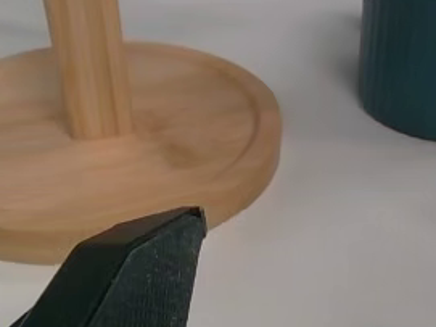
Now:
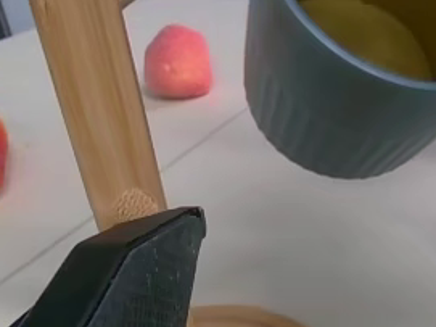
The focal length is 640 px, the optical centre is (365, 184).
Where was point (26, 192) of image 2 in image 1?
out of view
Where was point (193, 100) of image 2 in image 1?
out of view
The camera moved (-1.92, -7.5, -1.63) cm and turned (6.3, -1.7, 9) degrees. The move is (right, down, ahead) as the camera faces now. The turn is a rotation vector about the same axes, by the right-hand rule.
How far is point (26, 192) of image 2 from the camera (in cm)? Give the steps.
Match in image 1: out of view, so can't triangulate
Depth by eye ≈ 42.9 cm
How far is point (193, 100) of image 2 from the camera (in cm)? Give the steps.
Match in image 1: out of view, so can't triangulate
Depth by eye ≈ 55.6 cm
